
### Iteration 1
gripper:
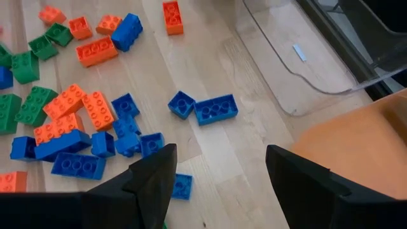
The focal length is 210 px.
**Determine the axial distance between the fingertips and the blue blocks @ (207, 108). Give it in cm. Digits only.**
21.3


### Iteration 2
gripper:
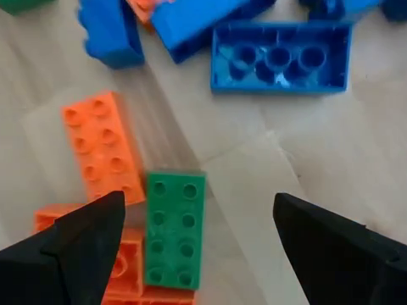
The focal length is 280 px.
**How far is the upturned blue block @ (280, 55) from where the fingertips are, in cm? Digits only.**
8.1


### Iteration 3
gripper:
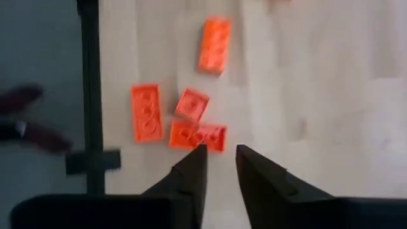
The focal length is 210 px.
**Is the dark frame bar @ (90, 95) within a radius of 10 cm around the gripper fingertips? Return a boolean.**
false

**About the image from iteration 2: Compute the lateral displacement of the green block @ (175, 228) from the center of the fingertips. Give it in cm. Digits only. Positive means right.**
-1.2

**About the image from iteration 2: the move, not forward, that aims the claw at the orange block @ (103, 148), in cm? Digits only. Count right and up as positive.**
[-5.1, 0.5]

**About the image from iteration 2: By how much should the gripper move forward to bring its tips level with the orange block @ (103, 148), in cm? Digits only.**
4.7

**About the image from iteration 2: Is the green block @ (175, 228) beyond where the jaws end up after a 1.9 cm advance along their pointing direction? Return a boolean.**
true

